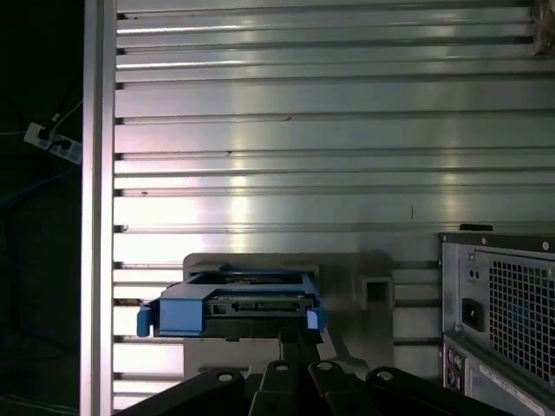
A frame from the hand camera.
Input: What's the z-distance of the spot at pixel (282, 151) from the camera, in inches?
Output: 14.7 in
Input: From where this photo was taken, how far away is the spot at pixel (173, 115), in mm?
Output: 380 mm
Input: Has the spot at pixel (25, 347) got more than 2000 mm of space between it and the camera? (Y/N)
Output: N
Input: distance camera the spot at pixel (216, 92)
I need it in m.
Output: 0.379 m
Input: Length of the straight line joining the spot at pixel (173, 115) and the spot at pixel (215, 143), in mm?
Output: 57 mm
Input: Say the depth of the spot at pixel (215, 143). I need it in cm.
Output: 37.7 cm
